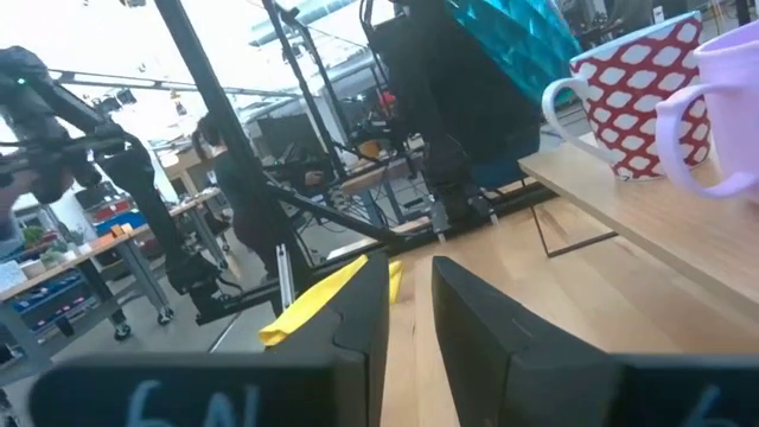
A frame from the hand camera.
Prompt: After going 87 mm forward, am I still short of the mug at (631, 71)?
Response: yes

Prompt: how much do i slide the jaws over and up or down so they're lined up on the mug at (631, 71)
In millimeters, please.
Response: right: 170 mm; up: 54 mm

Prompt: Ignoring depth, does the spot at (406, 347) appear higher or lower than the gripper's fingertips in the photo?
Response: lower

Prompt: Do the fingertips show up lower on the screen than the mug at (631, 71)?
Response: yes

